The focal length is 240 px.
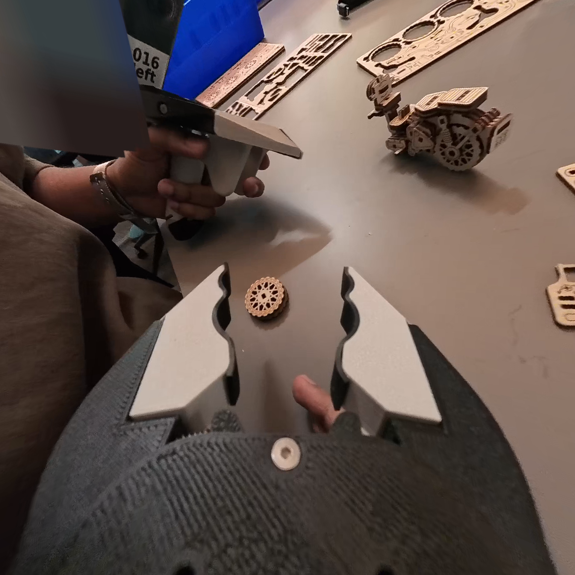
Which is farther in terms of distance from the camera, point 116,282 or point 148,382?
point 116,282

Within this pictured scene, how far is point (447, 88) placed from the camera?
0.738ft

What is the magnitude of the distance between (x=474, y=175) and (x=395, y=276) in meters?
0.098

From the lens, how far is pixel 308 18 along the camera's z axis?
443 millimetres

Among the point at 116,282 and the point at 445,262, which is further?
the point at 116,282

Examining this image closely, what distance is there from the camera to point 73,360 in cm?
14.0

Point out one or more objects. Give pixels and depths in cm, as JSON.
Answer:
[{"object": "wooden model", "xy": [441, 124], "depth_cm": 16.2}, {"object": "table", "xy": [435, 280], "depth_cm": 15.3}, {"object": "brown sleeve", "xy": [46, 280], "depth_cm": 15.3}, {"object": "small wooden wheel", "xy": [266, 302], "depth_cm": 18.4}]

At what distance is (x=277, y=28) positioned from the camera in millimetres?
482

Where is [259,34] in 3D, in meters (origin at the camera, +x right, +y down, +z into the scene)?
(-0.054, -0.496, 0.473)

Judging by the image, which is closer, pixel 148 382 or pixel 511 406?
pixel 148 382

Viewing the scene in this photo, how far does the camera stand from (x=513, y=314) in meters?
0.130

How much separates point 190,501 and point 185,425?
0.069 feet

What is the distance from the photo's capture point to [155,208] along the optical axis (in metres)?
0.245

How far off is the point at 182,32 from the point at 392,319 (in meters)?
0.593

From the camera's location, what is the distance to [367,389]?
67 mm

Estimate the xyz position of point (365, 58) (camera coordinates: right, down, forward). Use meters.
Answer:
(0.097, -0.284, 0.299)

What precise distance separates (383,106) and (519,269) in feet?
0.504

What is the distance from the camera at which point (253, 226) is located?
24.4 cm
